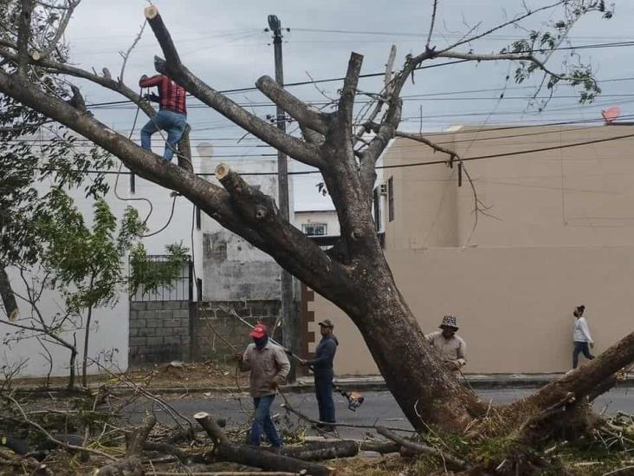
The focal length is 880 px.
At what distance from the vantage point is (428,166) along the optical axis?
23188mm

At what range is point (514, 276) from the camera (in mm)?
19328

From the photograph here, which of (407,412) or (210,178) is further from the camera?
(210,178)

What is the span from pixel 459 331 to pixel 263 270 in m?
14.7

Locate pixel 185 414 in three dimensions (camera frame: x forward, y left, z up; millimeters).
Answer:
(13477, 2002, -2696)

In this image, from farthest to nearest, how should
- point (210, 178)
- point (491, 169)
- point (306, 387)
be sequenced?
point (210, 178) → point (491, 169) → point (306, 387)

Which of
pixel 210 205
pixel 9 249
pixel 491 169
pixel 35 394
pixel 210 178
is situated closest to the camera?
pixel 210 205

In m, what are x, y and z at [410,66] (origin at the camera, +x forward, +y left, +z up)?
(9.25, -0.98, 1.80)

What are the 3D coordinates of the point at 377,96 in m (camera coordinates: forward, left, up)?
(9.61, -0.65, 1.54)

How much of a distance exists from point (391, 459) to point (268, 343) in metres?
2.12

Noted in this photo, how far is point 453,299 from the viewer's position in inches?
758

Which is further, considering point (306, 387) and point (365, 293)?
point (306, 387)

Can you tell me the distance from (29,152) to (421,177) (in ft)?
40.7

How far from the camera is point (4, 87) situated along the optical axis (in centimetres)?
823

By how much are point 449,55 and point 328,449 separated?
4.16 metres

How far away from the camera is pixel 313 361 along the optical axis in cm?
1148

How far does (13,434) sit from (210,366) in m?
10.9

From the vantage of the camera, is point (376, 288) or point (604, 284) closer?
point (376, 288)

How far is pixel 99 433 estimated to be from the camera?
370 inches

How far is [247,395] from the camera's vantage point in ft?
52.9

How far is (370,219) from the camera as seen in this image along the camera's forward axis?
27.9 feet

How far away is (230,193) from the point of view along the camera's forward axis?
7801mm

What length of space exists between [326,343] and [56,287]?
28.6 ft
